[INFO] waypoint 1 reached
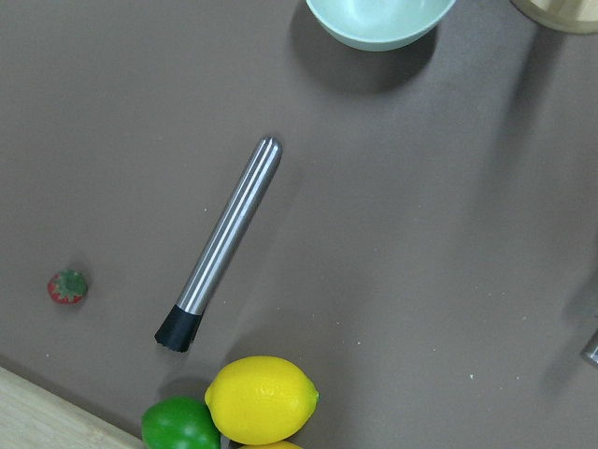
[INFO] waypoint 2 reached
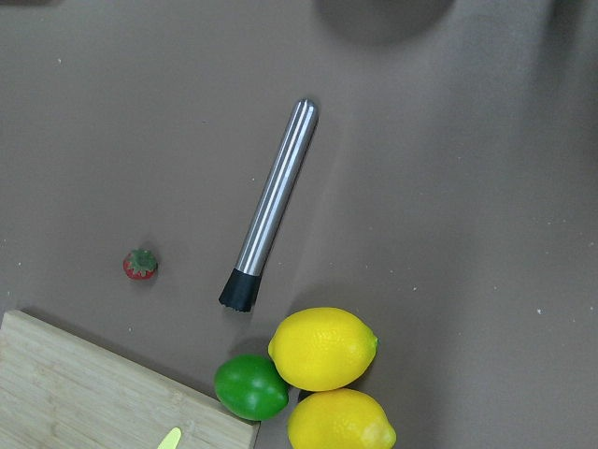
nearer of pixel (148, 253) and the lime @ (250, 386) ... the lime @ (250, 386)
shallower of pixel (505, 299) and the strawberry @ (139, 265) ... pixel (505, 299)
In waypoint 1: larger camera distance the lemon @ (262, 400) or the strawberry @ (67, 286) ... the strawberry
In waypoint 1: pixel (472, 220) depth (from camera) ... 374 millimetres
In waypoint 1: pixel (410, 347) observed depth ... 373 millimetres
